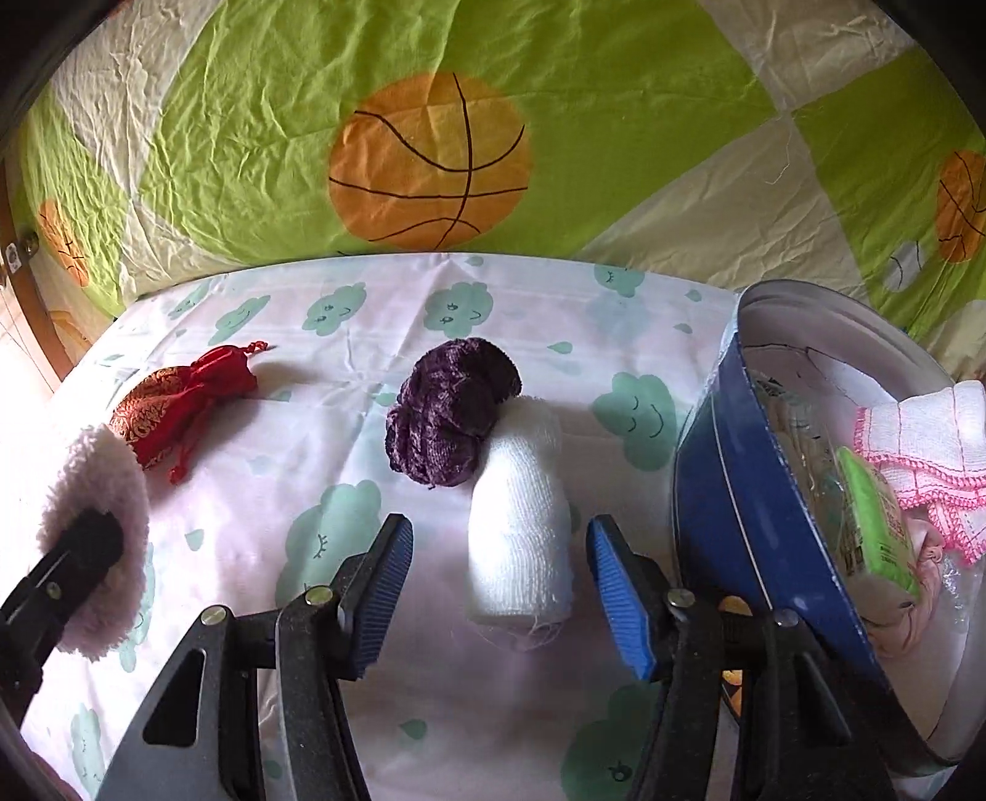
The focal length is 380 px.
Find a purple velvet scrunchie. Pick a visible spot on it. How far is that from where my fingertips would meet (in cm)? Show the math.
Where the fingertips would meet: at (500, 528), depth ≈ 12.9 cm
Purple velvet scrunchie: at (453, 410), depth ≈ 11.7 cm
Forward = object depth − fingertip depth = 11.7 − 12.9 = -1.2 cm
Right of the fingertips ≈ -1.5 cm
Down from the fingertips ≈ -4.1 cm
Distance = √(forward² + right² + down²) = √((-1.2)² + (-1.5)² + (-4.1)²) = 4.5 cm
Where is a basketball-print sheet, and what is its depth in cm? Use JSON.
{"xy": [432, 161], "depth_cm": 20.8}
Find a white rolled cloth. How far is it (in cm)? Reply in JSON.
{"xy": [518, 518], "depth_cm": 10.9}
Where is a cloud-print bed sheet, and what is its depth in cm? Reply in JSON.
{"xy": [346, 321], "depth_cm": 23.2}
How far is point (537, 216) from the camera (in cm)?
25.1
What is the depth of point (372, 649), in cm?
6.7
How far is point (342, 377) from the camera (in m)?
0.194
